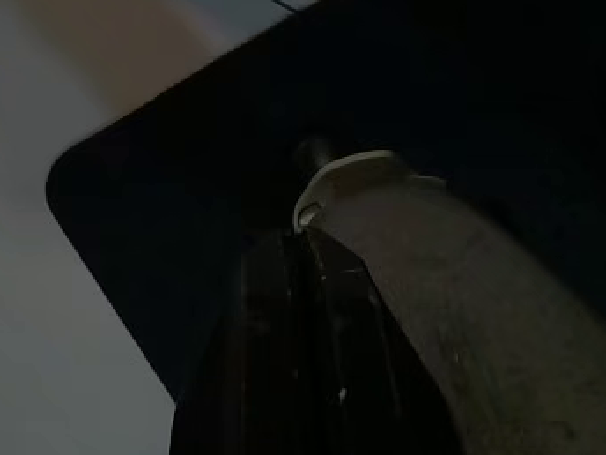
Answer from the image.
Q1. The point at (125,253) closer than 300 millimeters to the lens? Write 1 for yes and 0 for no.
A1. 0

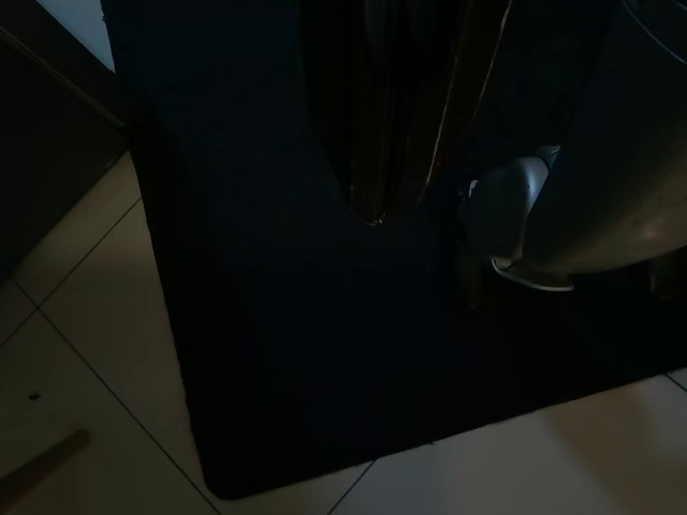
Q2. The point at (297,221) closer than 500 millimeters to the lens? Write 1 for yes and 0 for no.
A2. 0

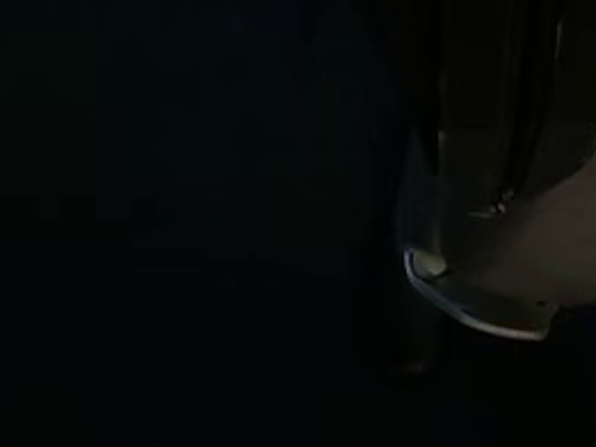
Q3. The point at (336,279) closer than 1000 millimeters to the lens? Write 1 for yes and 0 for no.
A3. 1

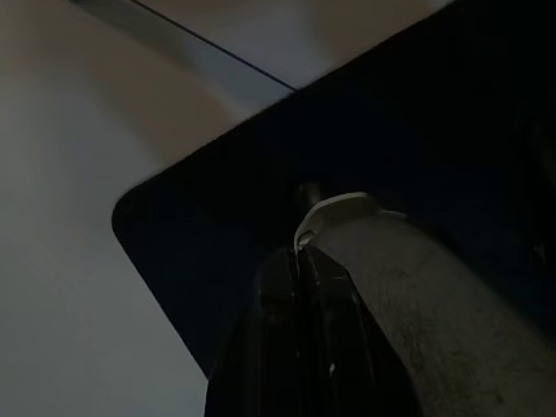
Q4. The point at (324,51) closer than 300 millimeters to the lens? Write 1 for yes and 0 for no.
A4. 0

